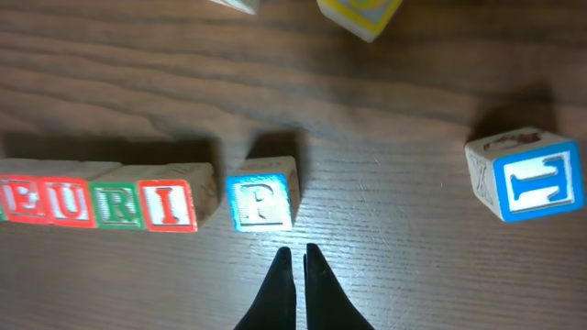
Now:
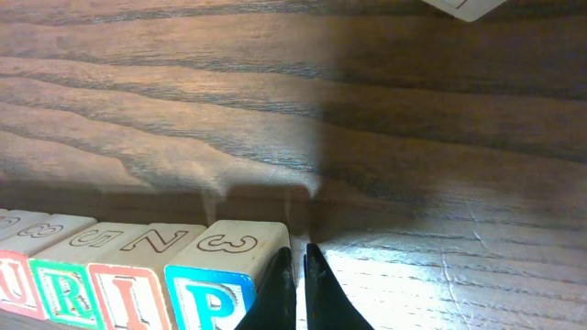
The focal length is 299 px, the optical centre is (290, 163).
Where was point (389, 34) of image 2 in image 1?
[328, 45]
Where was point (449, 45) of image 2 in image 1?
[359, 53]
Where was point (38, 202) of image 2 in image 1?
[70, 152]
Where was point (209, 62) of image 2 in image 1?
[219, 54]
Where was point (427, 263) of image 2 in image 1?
[349, 178]
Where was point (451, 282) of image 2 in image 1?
[362, 189]
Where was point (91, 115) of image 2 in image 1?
[126, 85]
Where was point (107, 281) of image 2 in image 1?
[151, 192]
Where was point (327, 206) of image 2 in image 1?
[292, 146]
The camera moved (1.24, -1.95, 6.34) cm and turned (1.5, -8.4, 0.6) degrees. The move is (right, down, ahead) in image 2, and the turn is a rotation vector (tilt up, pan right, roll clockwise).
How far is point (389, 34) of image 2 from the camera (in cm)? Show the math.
Same point in image 1: (328, 45)
Lens distortion: small
Corrected for the turn = (328, 45) rotated by (-1.5, 8.4, -0.6) degrees = (372, 50)
Shift in x = 372 − 389 = -17 px
Pixels from centre = 372 − 290 = 82 px
Depth = (focal length × move right − pixels from centre × move ahead) ÷ shift = (299 × 1.24 − 82 × 6.34) ÷ (-17) = (370.76 − 519.88) ÷ (-17) = -149.12 ÷ (-17) = 8.8 cm
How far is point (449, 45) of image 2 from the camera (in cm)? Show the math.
Same point in image 1: (359, 53)
Lens distortion: small
Corrected for the turn = (359, 53) rotated by (-1.5, 8.4, -0.6) degrees = (405, 56)
Shift in x = 405 − 449 = -44 px
Pixels from centre = 405 − 290 = 115 px
Depth = (focal length × move right − pixels from centre × move ahead) ÷ shift = (299 × 1.24 − 115 × 6.34) ÷ (-44) = (370.76 − 729.1) ÷ (-44) = -358.34 ÷ (-44) = 8.1 cm
